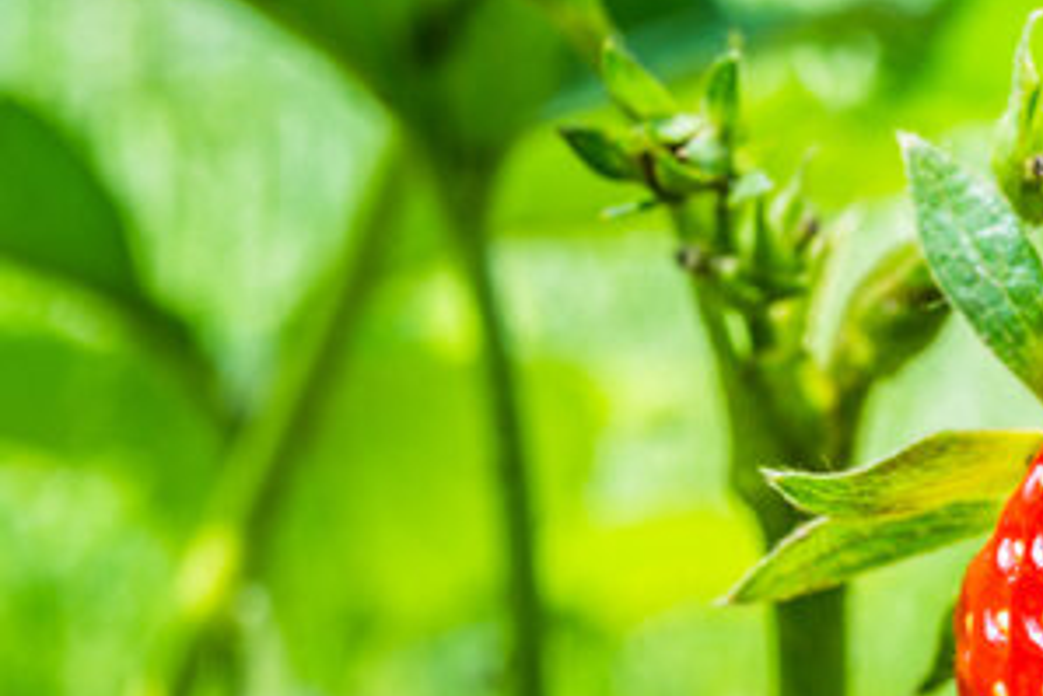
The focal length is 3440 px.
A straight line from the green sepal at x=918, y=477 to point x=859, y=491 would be 0.4 centimetres long.
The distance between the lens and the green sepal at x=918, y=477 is 18.3 centimetres.
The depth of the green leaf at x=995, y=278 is 18.0 centimetres.
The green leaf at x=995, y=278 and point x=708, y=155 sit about 1.8 centimetres from each other.
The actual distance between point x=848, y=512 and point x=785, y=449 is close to 1.6 centimetres.
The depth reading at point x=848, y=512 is 18.2 centimetres.
